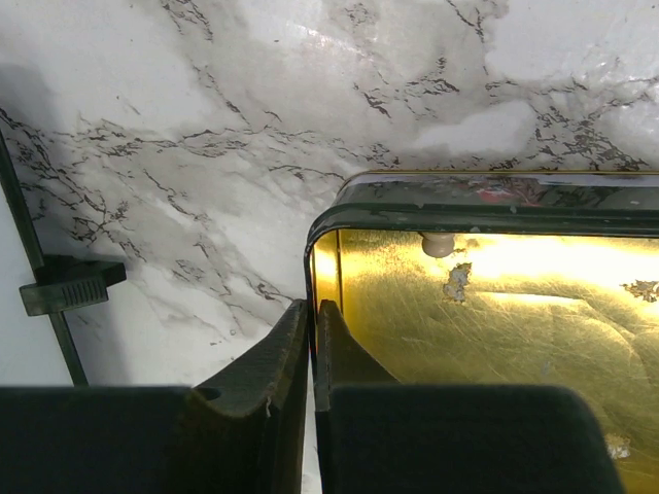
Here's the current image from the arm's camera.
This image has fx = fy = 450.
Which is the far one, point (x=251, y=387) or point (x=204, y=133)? The farther one is point (x=204, y=133).
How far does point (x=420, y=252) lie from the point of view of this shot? 17.9 cm, roughly.
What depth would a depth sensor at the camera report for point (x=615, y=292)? 16.9 cm or so.
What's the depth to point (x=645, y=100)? Maybe 14.1 cm.
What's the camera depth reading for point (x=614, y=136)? Depth: 14.7 cm.
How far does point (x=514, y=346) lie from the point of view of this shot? Roughly 18.7 cm from the viewpoint.
